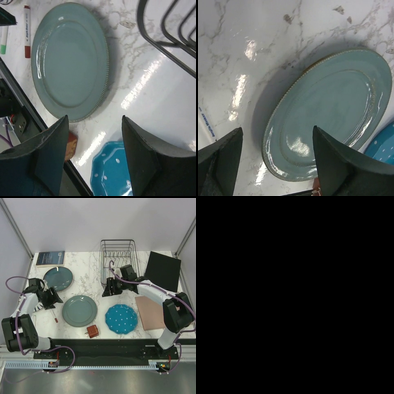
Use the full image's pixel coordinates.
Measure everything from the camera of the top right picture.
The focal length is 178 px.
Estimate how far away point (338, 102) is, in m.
0.265
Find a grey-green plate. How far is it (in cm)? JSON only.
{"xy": [330, 113], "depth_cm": 26.9}
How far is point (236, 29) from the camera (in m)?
0.154
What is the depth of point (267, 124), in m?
0.197
